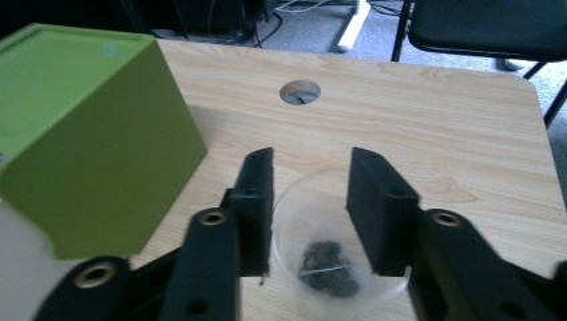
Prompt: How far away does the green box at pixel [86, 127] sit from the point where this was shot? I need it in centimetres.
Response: The depth is 17.5 cm.

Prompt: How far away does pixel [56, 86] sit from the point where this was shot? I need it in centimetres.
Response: The depth is 19.1 cm.

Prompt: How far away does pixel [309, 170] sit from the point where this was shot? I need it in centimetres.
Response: The depth is 27.8 cm.

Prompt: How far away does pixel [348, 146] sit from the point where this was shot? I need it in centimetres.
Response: The depth is 29.3 cm.

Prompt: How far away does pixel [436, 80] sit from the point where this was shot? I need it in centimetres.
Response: The depth is 34.1 cm.

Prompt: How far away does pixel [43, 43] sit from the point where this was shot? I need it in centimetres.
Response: The depth is 23.6 cm.

